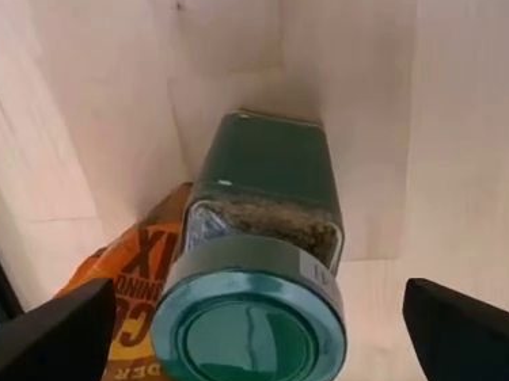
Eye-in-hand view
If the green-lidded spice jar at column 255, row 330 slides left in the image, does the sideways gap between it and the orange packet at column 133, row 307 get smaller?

yes

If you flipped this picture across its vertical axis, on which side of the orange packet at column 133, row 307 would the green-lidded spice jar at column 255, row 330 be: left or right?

left

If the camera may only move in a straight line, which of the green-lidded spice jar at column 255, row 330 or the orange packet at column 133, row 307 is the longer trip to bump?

the orange packet

